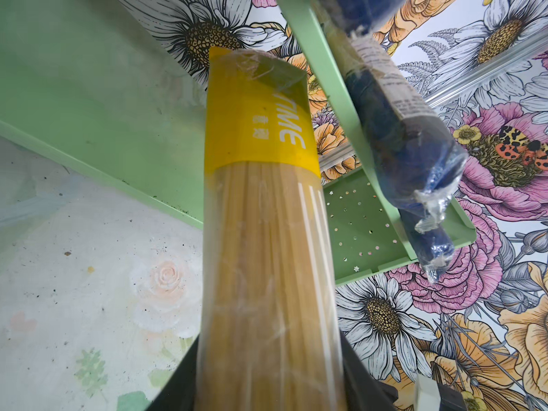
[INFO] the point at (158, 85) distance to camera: 23 cm
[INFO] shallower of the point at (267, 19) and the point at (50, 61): The point at (50, 61)
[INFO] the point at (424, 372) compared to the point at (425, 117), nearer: The point at (425, 117)
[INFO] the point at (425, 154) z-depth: 11 cm
